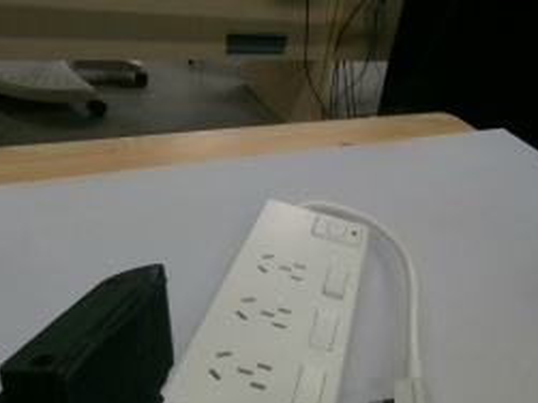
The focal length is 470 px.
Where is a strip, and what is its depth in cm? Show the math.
Position in the image: (275, 344)
Opposite edges: (199, 328), (342, 367)
Span in the image = sqrt((342 - 199)^2 + (367 - 328)^2) = 148 px
True span ≈ 8.4 cm
Distance = focal length * true span / span in the image = 470 * 8.4 / 148 = 26.7 cm
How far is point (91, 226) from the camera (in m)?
0.346
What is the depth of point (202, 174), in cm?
42.6
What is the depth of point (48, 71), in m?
1.619
